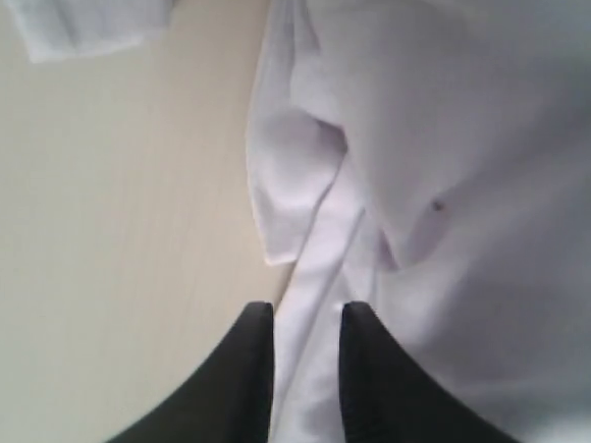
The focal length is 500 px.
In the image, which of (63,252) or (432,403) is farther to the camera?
(63,252)

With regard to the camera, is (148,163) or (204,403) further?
(148,163)

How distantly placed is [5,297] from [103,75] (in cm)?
7.0

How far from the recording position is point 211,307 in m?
0.153

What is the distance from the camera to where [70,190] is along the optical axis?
5.82 inches

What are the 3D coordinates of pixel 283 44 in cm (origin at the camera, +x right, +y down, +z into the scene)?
(-0.3, -5.2, 14.5)

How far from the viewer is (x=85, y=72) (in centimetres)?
14.6

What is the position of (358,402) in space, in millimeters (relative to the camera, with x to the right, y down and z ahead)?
(12, 34, 95)

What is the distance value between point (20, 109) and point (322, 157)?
8.7 cm

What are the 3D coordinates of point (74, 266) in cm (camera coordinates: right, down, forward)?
(-6.4, 1.3, 14.9)

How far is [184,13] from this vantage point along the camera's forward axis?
5.82 inches

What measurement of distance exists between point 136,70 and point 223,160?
36 millimetres

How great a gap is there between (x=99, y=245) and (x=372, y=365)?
9.5 cm

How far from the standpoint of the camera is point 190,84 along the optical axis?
150mm

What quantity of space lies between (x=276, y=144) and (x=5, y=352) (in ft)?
0.320

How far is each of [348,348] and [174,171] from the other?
7.8cm

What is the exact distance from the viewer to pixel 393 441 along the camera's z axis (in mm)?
66

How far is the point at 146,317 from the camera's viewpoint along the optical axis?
0.496ft

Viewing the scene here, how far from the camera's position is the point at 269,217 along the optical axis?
0.489ft

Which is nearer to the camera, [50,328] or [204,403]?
[204,403]

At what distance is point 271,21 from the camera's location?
14.8cm
